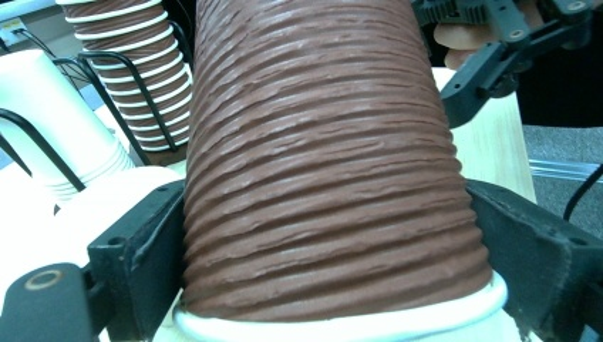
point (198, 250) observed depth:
6.5 cm
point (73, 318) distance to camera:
4.9 cm
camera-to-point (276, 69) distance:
6.3 cm
